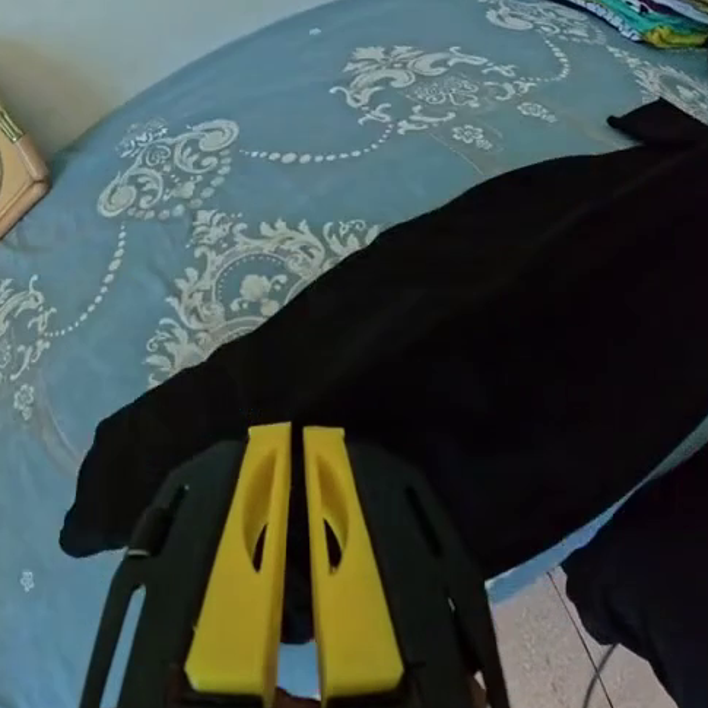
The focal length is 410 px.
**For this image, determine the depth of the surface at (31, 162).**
Seen from the camera, the surface at (31, 162) lies at a depth of 67.0 centimetres.

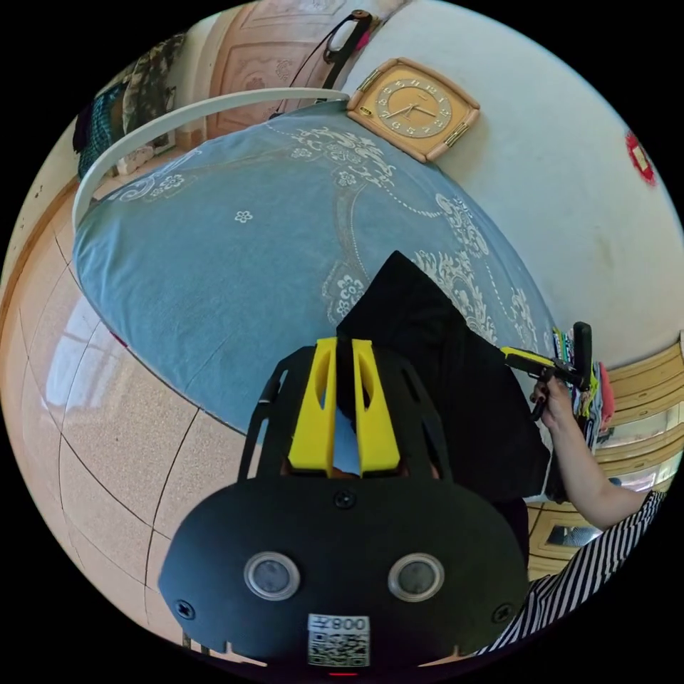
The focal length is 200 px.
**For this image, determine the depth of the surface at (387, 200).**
Seen from the camera, the surface at (387, 200) lies at a depth of 39.9 centimetres.

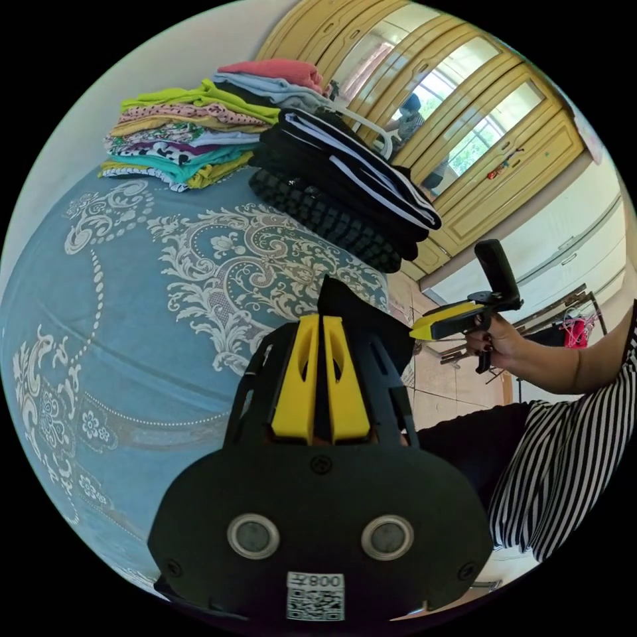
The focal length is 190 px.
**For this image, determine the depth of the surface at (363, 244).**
Seen from the camera, the surface at (363, 244) lies at a depth of 41.0 centimetres.

